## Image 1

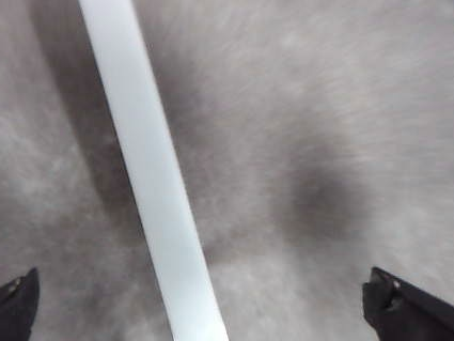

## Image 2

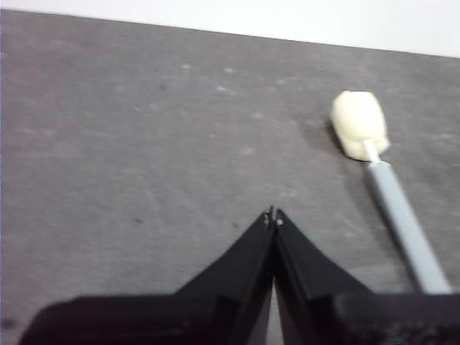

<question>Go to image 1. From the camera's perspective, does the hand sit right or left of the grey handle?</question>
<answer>right</answer>
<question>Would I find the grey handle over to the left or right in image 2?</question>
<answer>right</answer>
